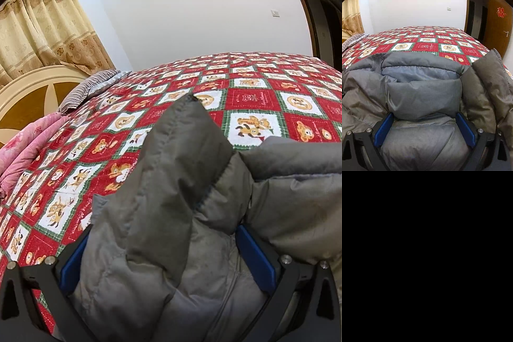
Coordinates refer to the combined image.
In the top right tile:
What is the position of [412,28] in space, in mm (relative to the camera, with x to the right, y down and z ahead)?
(-156, -631, 724)

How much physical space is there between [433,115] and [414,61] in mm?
90

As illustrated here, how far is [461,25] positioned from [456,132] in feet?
7.501

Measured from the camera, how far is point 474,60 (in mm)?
238

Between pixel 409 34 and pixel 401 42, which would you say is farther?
pixel 409 34

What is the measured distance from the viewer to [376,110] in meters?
0.095

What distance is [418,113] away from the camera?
0.097 m

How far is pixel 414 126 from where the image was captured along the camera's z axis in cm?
9.2

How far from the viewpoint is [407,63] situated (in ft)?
0.433

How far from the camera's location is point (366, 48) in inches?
15.90

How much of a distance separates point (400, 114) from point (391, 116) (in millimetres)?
14

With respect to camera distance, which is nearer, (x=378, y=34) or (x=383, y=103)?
(x=383, y=103)

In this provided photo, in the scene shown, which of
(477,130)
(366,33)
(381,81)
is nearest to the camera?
(477,130)

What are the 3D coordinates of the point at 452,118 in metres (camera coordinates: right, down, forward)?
(0.036, 0.047, 0.105)

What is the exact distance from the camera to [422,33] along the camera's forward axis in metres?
0.488

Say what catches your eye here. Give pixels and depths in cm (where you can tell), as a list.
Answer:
- jacket [423, 94]: 9.7 cm
- bed cover [426, 40]: 34.2 cm
- wooden door [499, 26]

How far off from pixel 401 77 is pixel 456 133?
0.365 ft

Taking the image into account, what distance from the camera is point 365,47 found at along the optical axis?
1.358ft
